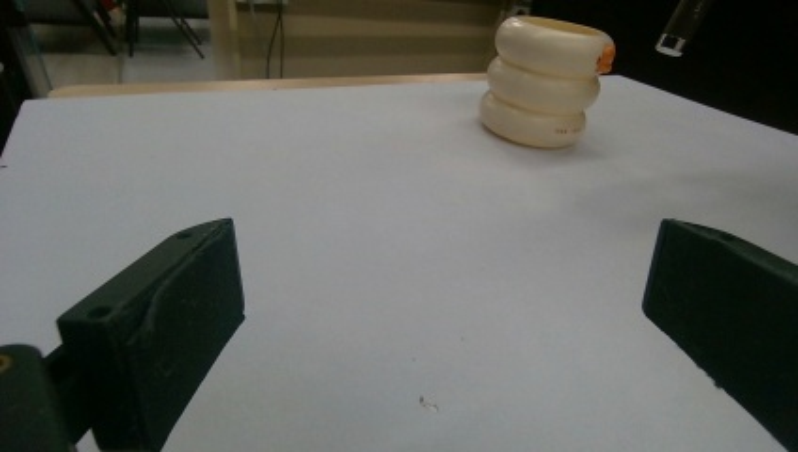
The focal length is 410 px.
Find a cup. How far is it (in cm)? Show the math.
Position in the image: (546, 85)
Edge pixels: (488, 70), (598, 94)
Apparent size = sqrt((598 - 488)^2 + (94 - 70)^2) = 113 px
Actual size: about 9.9 cm
Distance = focal length * actual size / apparent size = 410 * 9.9 / 113 = 35.9 cm
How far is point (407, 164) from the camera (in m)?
0.320
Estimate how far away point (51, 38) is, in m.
2.812
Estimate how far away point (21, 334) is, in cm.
15.5
